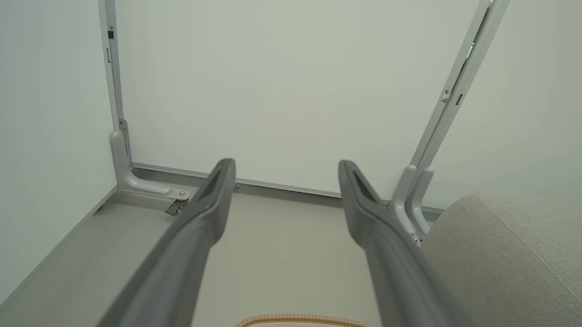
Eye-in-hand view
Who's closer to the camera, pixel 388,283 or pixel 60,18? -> Pixel 388,283.
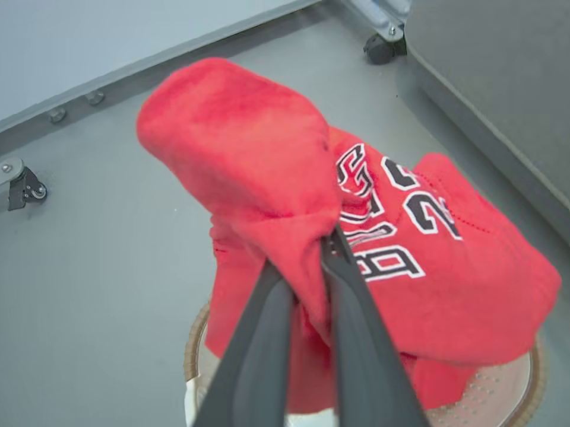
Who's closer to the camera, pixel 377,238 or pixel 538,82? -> Pixel 377,238.
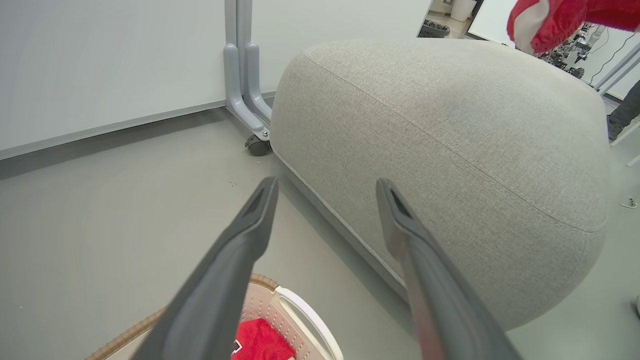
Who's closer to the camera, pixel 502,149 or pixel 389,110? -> Pixel 502,149.
